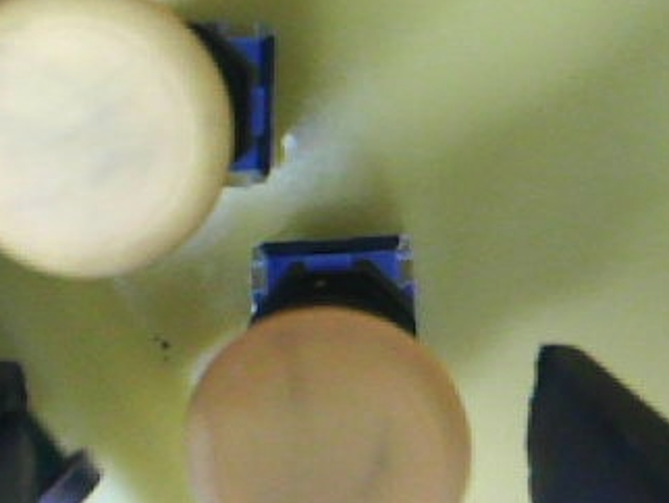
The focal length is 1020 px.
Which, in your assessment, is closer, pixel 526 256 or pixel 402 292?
pixel 402 292

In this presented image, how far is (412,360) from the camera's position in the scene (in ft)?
0.455

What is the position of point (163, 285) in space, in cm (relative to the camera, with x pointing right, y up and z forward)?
(-3.6, -0.7, 21.2)

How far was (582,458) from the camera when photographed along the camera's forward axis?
4.01 inches

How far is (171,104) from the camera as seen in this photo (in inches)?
5.10

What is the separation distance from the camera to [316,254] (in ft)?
0.607

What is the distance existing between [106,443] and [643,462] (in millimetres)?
126

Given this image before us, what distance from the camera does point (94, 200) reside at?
0.435 ft

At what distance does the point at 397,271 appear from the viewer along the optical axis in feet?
0.613

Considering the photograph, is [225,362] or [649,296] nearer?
[225,362]

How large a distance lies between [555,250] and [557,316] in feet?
0.044

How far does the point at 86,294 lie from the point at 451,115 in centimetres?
8.2

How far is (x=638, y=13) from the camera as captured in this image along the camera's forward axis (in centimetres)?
20.0

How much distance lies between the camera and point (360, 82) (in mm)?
204

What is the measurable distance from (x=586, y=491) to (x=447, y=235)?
0.110m

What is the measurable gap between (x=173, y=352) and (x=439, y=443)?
89 millimetres

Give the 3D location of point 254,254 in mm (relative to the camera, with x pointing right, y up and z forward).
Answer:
(-15, -1, 193)

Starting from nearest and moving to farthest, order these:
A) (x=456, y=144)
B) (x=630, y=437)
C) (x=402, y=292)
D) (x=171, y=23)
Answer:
(x=630, y=437) < (x=171, y=23) < (x=402, y=292) < (x=456, y=144)

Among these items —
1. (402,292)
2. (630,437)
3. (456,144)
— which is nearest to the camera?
(630,437)

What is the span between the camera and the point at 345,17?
20.2cm

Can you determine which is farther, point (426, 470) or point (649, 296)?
point (649, 296)

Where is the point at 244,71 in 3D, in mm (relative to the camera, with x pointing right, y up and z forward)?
(-15, 31, 173)

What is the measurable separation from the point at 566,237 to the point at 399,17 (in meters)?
0.055
